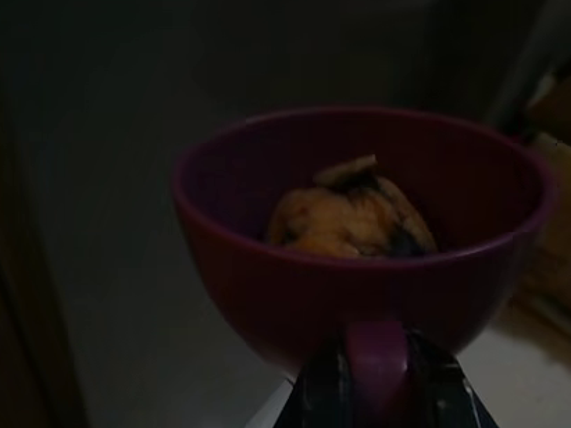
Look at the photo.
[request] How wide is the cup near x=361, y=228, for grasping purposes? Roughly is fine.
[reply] Approx. 0.08 m
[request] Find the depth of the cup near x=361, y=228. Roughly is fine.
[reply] Approx. 0.14 m
